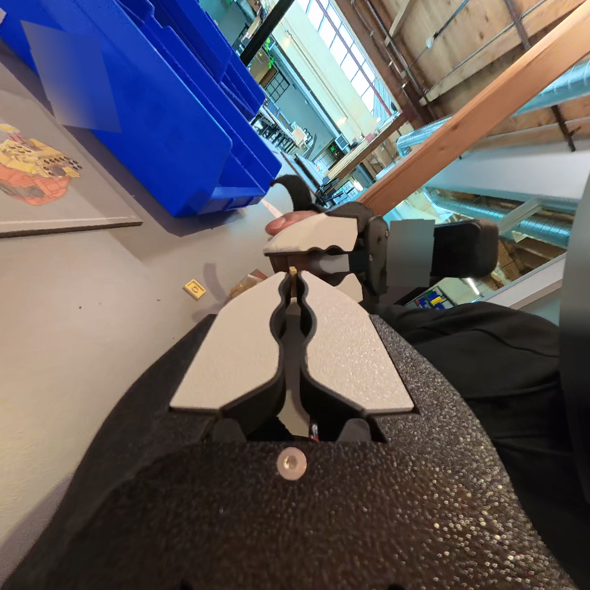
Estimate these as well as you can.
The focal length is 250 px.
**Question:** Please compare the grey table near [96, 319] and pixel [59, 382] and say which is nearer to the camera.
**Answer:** Pixel [59, 382]

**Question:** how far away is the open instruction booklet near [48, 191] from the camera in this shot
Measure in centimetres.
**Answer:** 16.7 centimetres

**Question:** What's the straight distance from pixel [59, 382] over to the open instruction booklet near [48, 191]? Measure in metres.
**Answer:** 0.134 metres

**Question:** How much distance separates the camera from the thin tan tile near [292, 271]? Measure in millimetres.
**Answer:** 130 millimetres

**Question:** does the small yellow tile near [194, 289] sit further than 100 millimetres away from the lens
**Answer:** Yes

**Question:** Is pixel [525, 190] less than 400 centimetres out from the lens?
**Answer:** Yes

